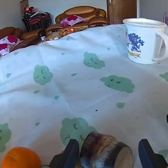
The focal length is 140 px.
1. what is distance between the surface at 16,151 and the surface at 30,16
4142mm
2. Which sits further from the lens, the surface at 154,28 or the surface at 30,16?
the surface at 30,16
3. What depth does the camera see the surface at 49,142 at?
158mm
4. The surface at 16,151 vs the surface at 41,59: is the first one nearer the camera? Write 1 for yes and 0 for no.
1
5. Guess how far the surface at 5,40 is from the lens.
2448mm
